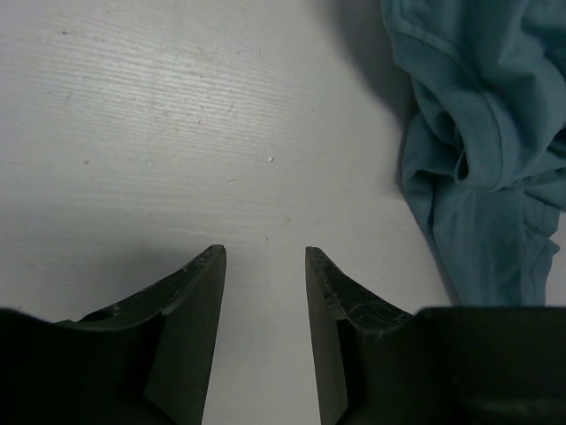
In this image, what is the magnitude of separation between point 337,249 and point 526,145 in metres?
0.142

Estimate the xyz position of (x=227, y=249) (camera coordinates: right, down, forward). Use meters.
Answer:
(-0.033, 0.023, 0.239)

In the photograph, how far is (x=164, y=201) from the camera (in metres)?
0.219

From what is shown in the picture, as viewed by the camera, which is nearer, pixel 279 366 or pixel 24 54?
pixel 24 54

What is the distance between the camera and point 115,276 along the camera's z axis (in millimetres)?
214

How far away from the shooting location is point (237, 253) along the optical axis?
9.51 inches

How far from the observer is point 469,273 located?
31.3 centimetres

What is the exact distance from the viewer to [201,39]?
213mm

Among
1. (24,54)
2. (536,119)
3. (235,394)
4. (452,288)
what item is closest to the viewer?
(24,54)

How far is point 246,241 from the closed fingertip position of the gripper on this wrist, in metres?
0.095

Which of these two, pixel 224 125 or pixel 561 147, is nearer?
pixel 224 125

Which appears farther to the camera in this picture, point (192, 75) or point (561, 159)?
point (561, 159)

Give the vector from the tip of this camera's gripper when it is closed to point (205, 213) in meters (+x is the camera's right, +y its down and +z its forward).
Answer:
(-0.041, -0.018, 0.080)

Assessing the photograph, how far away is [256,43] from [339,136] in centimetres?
8.7

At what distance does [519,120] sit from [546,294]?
268 mm

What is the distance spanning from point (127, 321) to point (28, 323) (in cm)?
3.5

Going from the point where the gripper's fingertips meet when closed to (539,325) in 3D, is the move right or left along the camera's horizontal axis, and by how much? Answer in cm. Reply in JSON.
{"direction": "right", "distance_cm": 3.1}

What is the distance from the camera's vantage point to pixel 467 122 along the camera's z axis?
22.3 centimetres

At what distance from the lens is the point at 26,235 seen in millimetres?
194

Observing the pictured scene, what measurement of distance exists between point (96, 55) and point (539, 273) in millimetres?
429

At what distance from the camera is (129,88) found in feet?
0.663

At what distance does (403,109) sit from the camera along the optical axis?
0.275 metres

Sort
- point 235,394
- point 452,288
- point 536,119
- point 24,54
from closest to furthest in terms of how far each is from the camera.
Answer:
point 24,54 → point 536,119 → point 235,394 → point 452,288

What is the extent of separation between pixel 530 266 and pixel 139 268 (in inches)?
14.31

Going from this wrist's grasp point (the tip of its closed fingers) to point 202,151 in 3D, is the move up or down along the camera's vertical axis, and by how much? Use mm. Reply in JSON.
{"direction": "up", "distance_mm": 58}

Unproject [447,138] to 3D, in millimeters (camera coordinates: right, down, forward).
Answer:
(125, -56, 252)

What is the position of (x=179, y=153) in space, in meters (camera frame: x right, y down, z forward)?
(-0.061, -0.039, 0.218)
